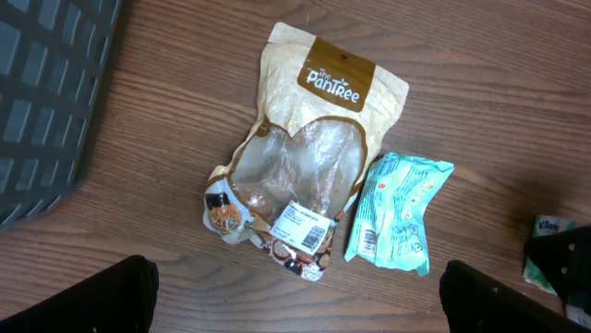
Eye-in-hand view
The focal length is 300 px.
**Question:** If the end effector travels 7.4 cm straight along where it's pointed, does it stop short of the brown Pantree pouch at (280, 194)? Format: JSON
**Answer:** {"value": true}

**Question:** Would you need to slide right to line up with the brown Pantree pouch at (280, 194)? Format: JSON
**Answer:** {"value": false}

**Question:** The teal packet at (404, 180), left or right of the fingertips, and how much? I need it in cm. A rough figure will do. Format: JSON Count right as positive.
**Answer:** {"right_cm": 10}

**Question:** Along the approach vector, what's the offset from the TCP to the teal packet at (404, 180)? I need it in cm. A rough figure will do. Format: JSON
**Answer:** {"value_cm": 18}

